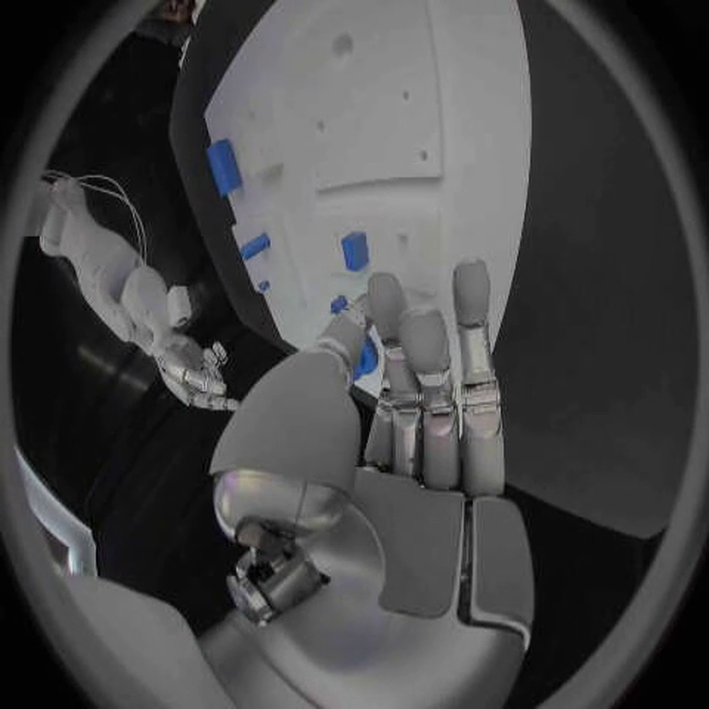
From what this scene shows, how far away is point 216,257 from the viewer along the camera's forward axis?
0.469 metres

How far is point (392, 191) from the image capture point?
12.1 centimetres

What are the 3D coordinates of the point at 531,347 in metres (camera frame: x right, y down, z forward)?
(0.131, -0.004, 0.116)

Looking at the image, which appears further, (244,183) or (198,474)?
(198,474)

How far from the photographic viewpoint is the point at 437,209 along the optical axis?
0.105 m

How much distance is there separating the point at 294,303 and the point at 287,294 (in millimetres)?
15

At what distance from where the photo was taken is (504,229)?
0.090 meters

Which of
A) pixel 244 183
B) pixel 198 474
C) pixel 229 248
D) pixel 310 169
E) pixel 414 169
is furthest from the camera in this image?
pixel 198 474

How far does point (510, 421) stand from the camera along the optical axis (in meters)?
0.162

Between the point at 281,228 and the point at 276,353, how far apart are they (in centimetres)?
98.1

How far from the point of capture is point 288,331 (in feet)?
1.206

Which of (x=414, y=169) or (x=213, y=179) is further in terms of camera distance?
(x=213, y=179)

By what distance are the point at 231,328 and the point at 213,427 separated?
1.837 feet

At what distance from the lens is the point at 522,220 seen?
8.1 centimetres

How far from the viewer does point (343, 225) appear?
0.154 m

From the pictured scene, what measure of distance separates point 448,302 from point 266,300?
0.334 m

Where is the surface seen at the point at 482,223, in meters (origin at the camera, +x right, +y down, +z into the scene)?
(0.077, -0.064, 0.097)

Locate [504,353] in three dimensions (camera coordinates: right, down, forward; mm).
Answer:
(119, -1, 135)

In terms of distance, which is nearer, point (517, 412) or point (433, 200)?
point (433, 200)

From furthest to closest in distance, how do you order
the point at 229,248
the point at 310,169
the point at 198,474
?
the point at 198,474 → the point at 229,248 → the point at 310,169

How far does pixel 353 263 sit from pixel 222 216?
0.358 m

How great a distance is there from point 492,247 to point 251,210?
0.935 ft

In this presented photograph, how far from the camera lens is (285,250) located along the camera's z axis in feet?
0.715
